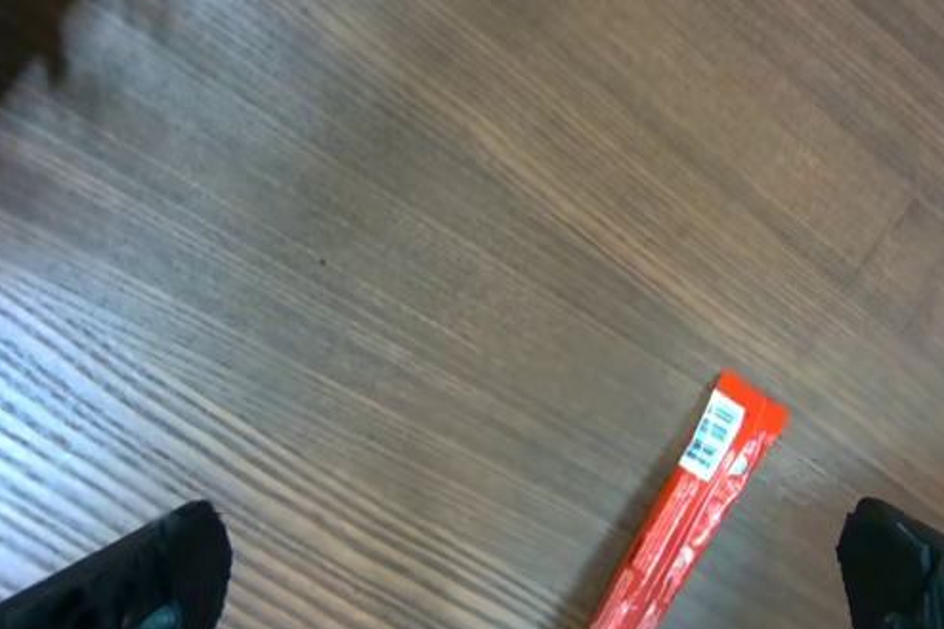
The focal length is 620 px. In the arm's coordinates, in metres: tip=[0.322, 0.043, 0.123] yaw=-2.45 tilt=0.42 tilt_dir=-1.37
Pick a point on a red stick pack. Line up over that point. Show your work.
Red stick pack: at (742, 419)
Where the gripper would land: (461, 372)
Gap right in the image ≈ 0.114 m
Gap up in the image ≈ -0.022 m
Image right, in the arm's axes = (cos(yaw), sin(yaw)) = (cos(-2.45), sin(-2.45)) = (-0.770, -0.638)
Image up, in the arm's axes = (-sin(yaw), cos(yaw)) = (0.638, -0.770)
Move = gap right * image right + gap up * image up = 0.114 * (-0.770, -0.638) + (-0.022) * (0.638, -0.770) = (-0.102, -0.056) m
Target = tip + move = (0.322, 0.043) + (-0.102, -0.056) = (0.220, -0.013) m
Length of the move = sqrt((-0.102)^2 + (-0.056)^2) = 0.116 m
Lined up before moving (within 0.02 m)? 0.116 >= 0.02, so no
